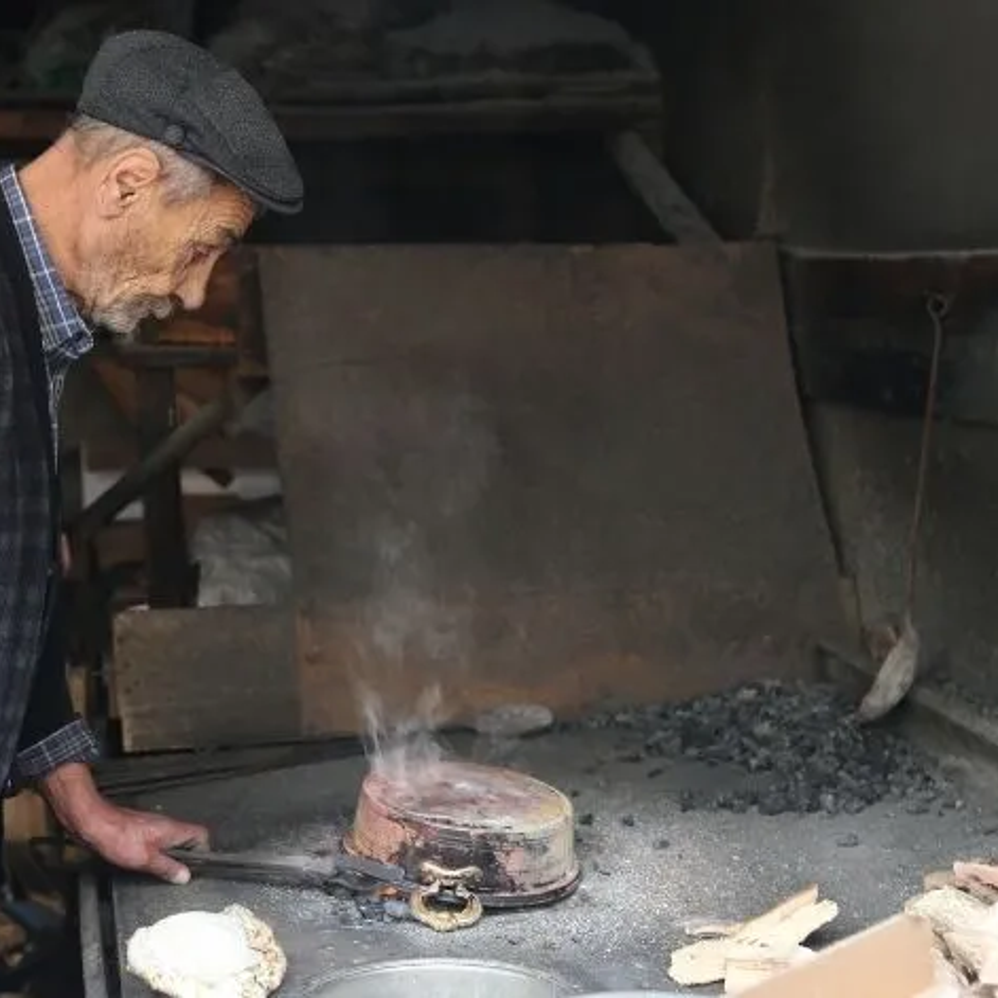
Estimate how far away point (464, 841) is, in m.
2.63
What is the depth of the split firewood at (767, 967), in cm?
230.7
